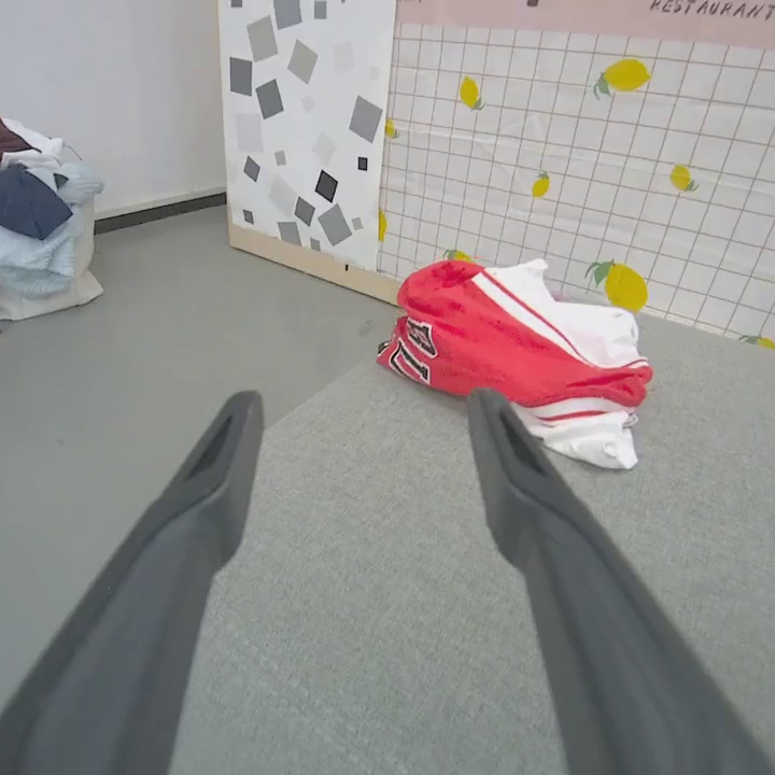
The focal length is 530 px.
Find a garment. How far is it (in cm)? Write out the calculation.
Location: (487, 335)
Opposite edges: (402, 284), (642, 402)
Span in pixels = sqrt((642 - 402)**2 + (402 - 284)**2) = 267 px
Actual span ~ 19.4 cm
Depth = focal length * actual span / span in pixels = 530 * 19.4 / 267 = 38.5 cm
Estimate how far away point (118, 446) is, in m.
0.88
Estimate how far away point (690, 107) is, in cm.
82.0
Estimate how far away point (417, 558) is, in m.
0.28
